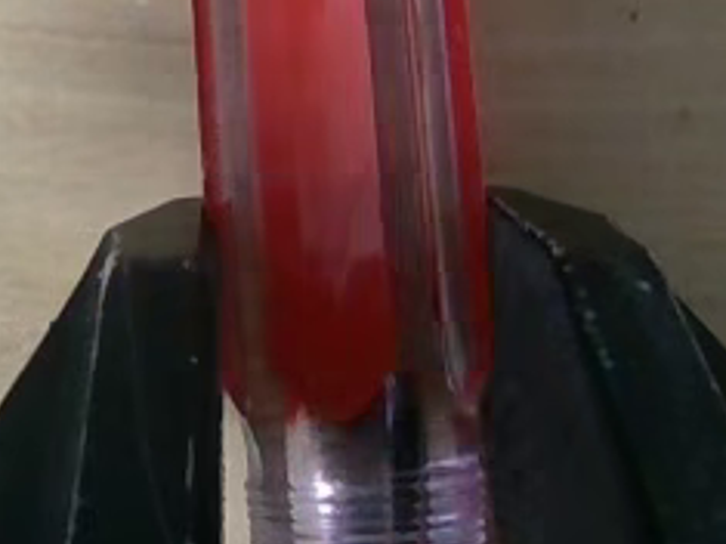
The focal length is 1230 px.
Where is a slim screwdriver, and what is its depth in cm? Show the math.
Pixel: (341, 91)
Opposite edges: (205, 184), (479, 167)
Span in the image = √((479 - 205)² + (184 - 167)²) = 275 px
Real span ≈ 2.2 cm
Depth = focal length × real span / span in the image = 1230 × 2.2 / 275 = 9.8 cm
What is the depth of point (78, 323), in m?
0.081
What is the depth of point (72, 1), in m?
0.133
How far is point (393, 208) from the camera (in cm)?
9.5
